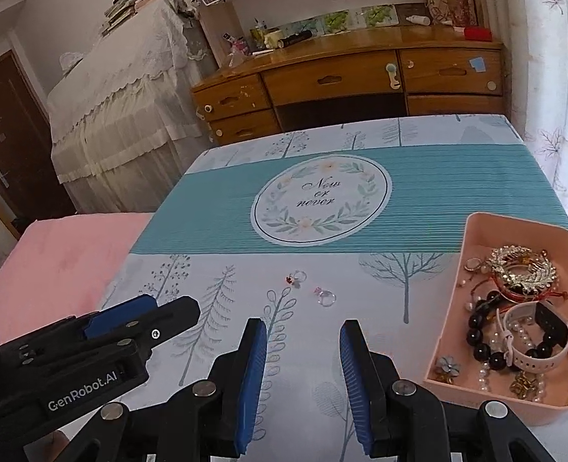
[request] Depth to pixel [444, 169], please. Use m. Tell me briefly.
[reply] I'd estimate 0.39 meters.
[request] How much farther away does pixel [270, 96] sit than pixel [221, 414]? Use m. Tell me briefly.
[reply] The gap is 1.04 meters.
[request] How far is pixel [507, 341] from where the picture was taken? Use m. Tell me briefly.
[reply] Estimated at 0.17 meters.
[request] what depth is pixel [192, 206] at
Use m. Tell me briefly.
[reply] Around 0.54 meters.
